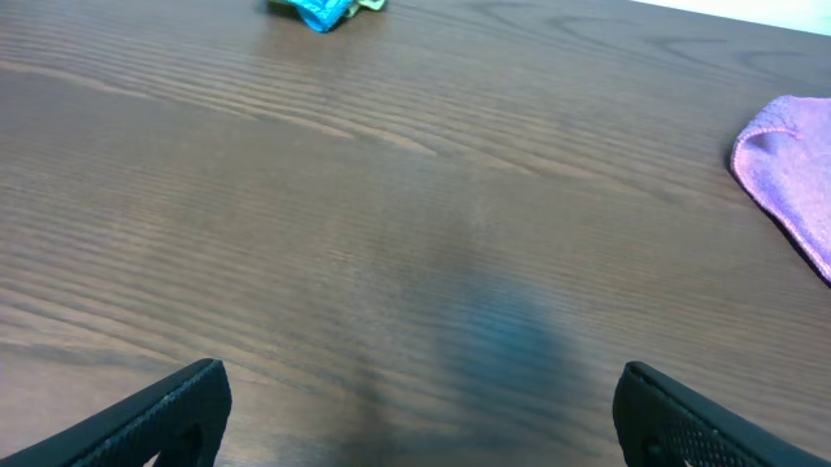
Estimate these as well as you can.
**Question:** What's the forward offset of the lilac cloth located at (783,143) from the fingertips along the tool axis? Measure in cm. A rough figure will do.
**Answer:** Around 28 centimeters forward.

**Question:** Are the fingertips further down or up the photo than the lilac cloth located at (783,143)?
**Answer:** In the photo, the fingertips appear further down.

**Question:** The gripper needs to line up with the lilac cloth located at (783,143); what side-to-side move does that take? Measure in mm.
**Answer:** Around 309 millimeters right.

